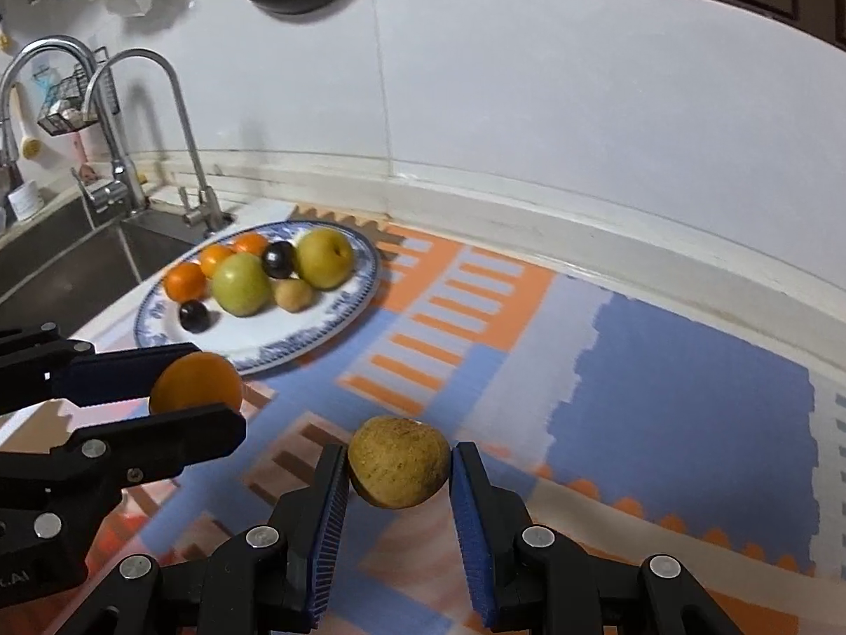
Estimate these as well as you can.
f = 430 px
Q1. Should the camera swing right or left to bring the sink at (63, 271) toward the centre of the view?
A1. left

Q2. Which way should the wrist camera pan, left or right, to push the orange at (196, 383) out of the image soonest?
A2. right

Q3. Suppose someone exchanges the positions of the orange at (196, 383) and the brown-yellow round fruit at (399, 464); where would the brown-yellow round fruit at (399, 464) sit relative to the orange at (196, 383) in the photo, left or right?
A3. left

